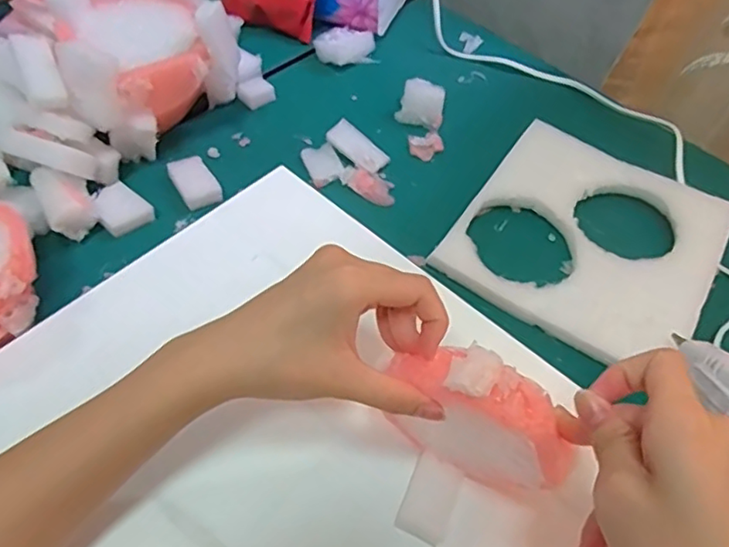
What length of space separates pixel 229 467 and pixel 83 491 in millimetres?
79

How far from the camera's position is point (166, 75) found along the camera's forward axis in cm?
42.8

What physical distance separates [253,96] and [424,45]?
183 millimetres

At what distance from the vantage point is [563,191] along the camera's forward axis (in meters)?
0.479

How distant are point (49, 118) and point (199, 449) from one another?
24.3cm

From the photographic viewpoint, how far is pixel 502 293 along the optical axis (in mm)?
426

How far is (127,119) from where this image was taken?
1.428ft

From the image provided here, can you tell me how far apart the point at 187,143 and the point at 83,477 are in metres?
0.294

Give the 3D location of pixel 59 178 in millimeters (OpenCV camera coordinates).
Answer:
(-208, -65, 423)

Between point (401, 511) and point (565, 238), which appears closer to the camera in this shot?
point (401, 511)

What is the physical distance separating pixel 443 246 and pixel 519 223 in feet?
0.250

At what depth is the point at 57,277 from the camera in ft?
1.347

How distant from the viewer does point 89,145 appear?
1.412ft

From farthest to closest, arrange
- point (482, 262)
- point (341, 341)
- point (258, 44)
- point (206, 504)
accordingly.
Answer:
point (258, 44) → point (482, 262) → point (206, 504) → point (341, 341)

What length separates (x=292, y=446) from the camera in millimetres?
349

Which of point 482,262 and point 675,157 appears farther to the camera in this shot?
point 675,157

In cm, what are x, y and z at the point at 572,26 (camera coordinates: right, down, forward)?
(24.1, -28.6, 69.9)

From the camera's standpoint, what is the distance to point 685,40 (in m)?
0.607

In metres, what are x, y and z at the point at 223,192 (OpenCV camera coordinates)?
(-0.105, -0.060, 0.460)

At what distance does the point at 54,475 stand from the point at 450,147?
0.374 metres

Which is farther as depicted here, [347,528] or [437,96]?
[437,96]

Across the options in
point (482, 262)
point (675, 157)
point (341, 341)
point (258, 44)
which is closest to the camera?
point (341, 341)

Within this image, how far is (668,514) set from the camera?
0.205 m
